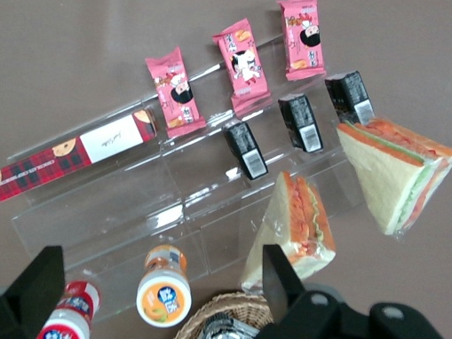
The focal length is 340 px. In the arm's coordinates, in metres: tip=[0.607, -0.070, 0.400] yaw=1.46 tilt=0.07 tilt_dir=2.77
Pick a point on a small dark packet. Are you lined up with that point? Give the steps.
Small dark packet: pixel (299, 117)
Going straight down, the gripper lands at: (179, 148)
Offset right in the picture ≈ 0.150 m
Offset up in the picture ≈ 0.051 m
Picture right, in the arm's axes = (cos(yaw), sin(yaw)) = (cos(1.46), sin(1.46)) = (0.111, 0.994)
Picture up, in the arm's axes = (-sin(yaw), cos(yaw)) = (-0.994, 0.111)
Move = offset right · picture right + offset up · picture up = 0.150 · (0.111, 0.994) + 0.051 · (-0.994, 0.111) = (-0.034, 0.155) m
Target = tip + move = (0.607, -0.070) + (-0.034, 0.155) = (0.573, 0.085) m
Distance to move = √((-0.034)² + 0.155²) = 0.159 m
Lined up (within 0.02 m)? 0.159 ≥ 0.02, so no
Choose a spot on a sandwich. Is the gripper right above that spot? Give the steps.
Sandwich: pixel (400, 165)
Going straight down, the gripper lands at: (179, 148)
Offset right in the picture ≈ 0.218 m
Offset up in the picture ≈ 0.005 m (measured in the arm's xy plane; from this camera angle, the point appears below the landing spot)
Picture right, in the arm's axes = (cos(yaw), sin(yaw)) = (cos(1.46), sin(1.46)) = (0.111, 0.994)
Picture up, in the arm's axes = (-sin(yaw), cos(yaw)) = (-0.994, 0.111)
Move = offset right · picture right + offset up · picture up = 0.218 · (0.111, 0.994) + 0.005 · (-0.994, 0.111) = (0.019, 0.217) m
Target = tip + move = (0.607, -0.070) + (0.019, 0.217) = (0.626, 0.147) m
Distance to move = √(0.019² + 0.217²) = 0.218 m
Lined up (within 0.02 m)? 0.218 ≥ 0.02, so no
